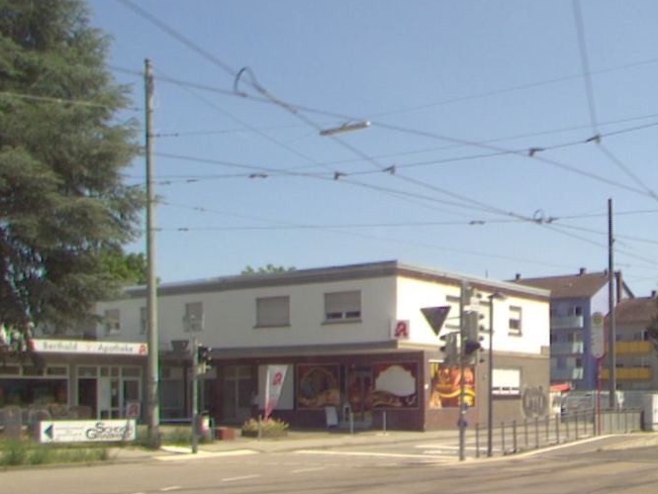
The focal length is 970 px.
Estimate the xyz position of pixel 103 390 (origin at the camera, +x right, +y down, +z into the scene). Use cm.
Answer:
(-1084, 682, 4925)

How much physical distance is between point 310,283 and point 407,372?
5.83 metres

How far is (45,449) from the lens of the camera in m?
26.4

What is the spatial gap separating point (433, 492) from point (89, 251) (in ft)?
84.6

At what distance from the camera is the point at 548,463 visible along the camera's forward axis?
2292 centimetres

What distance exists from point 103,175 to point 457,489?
25199mm

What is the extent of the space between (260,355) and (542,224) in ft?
87.3

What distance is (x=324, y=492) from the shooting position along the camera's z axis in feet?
52.6

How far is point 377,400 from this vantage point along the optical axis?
4378 centimetres

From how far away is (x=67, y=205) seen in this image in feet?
109

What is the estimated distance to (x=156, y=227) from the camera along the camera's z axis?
31889 millimetres

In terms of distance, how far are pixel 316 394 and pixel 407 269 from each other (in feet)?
30.6

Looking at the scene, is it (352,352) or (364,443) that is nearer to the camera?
(364,443)

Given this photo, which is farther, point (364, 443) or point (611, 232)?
point (611, 232)

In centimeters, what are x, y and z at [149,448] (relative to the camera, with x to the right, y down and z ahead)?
(-540, 596, 3038)

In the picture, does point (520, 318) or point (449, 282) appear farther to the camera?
point (520, 318)

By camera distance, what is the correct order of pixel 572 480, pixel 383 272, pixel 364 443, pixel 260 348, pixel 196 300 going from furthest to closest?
pixel 196 300 > pixel 260 348 > pixel 383 272 > pixel 364 443 > pixel 572 480

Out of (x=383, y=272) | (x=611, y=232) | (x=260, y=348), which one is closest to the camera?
(x=383, y=272)

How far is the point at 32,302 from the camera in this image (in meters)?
37.2

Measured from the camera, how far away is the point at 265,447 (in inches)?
1266

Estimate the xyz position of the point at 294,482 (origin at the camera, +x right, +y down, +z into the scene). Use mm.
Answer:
(-641, 4230, 18124)

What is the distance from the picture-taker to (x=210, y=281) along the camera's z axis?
48.5m

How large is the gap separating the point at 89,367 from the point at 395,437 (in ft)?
56.5
